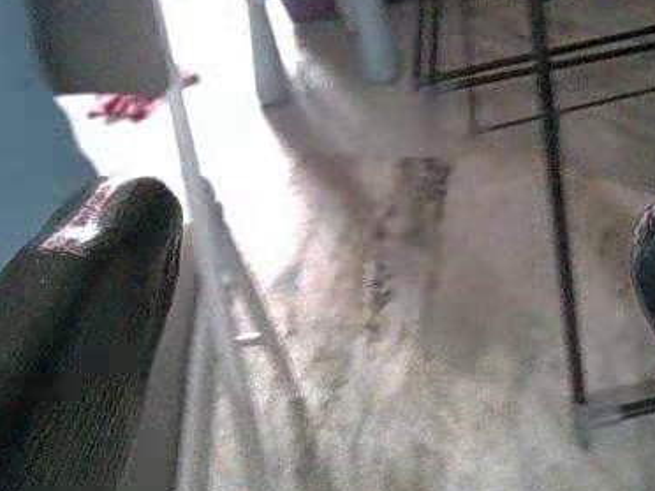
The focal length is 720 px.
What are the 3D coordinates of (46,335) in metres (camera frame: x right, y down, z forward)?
(-0.025, 0.008, 0.067)

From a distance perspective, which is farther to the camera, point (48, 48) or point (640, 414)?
point (640, 414)

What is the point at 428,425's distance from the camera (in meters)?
0.90

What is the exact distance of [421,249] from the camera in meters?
1.10

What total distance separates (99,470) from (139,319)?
1.7 centimetres

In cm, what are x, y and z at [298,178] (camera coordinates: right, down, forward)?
(-4.9, -11.8, 126.6)

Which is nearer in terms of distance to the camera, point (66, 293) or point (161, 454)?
point (66, 293)

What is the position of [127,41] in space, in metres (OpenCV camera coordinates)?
(-0.145, -0.149, 0.522)

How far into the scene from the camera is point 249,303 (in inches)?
28.82

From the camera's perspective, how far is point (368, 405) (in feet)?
3.05

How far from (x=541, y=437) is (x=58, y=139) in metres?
0.64

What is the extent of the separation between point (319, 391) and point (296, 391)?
3.0 cm

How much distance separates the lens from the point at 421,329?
1.00 metres

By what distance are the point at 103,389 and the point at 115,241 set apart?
15 mm

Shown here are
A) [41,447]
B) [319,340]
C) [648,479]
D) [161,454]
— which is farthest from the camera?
[319,340]

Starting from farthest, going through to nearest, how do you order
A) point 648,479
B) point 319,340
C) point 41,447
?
point 319,340, point 648,479, point 41,447

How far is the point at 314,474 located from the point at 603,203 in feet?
1.94

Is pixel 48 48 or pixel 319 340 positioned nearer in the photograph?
pixel 48 48

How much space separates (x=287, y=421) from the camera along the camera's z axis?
3.068ft

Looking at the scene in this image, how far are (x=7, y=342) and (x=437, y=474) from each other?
2.766 feet

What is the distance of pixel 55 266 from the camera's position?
74mm

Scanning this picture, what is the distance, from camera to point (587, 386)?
2.934 feet

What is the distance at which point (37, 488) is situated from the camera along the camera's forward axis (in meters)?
0.07
